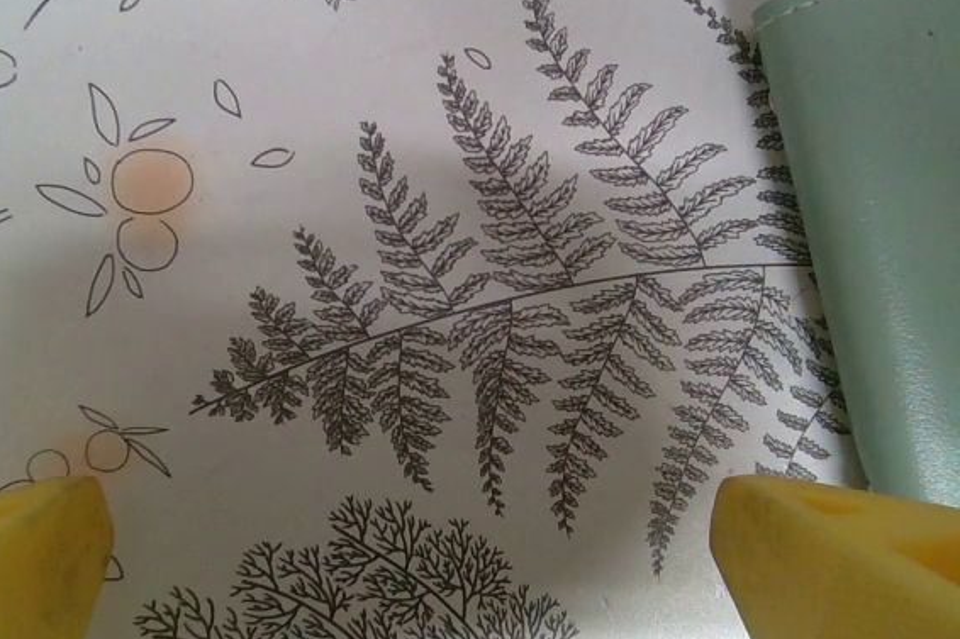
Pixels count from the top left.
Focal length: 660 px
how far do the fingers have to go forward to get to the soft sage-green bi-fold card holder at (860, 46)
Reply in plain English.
Estimated 4.7 centimeters.
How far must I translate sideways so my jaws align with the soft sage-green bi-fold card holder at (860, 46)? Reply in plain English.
7.2 centimeters right, more or less.
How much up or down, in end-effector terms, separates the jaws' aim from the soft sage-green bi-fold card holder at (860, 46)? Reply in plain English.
Looks like 5.6 centimeters up.
